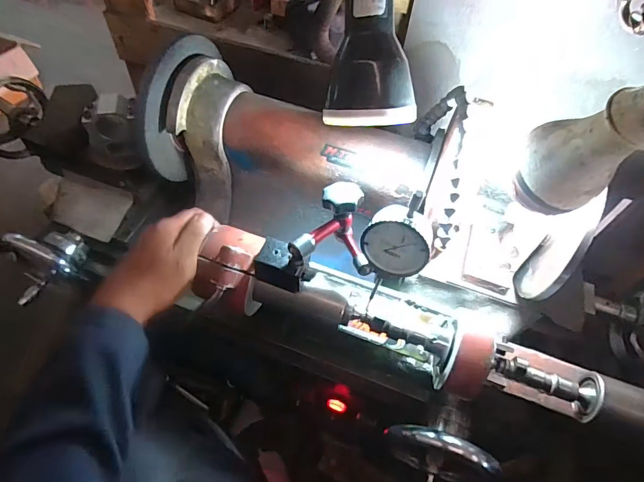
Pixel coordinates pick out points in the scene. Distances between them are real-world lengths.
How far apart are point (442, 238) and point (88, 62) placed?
248.4 centimetres

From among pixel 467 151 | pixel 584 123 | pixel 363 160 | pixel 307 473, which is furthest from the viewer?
pixel 307 473

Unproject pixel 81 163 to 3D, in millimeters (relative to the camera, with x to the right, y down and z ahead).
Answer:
(-353, -113, 576)

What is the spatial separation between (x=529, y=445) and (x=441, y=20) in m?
0.829

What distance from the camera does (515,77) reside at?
59.4 centimetres

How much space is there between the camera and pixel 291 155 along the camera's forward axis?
481mm

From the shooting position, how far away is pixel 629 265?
0.843m

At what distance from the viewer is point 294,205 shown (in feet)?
1.789

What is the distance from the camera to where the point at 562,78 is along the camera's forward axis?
56.0 centimetres

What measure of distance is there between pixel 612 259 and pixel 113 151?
0.975m

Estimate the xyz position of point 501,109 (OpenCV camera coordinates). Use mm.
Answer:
(289, -212, 633)

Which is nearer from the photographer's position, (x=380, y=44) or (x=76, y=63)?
(x=380, y=44)

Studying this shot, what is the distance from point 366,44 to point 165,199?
1.370 ft

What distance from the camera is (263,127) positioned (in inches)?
18.65

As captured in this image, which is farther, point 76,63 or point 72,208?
point 76,63

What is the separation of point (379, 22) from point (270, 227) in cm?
33.5

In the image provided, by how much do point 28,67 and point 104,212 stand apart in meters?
1.232

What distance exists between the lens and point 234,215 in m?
0.599

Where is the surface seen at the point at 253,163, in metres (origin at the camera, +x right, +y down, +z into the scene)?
(-0.090, -0.102, 0.520)

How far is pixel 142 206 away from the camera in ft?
2.016

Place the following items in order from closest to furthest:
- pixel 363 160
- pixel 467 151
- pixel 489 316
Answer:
pixel 363 160, pixel 489 316, pixel 467 151

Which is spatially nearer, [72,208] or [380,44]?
[380,44]

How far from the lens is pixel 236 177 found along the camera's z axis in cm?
55.3
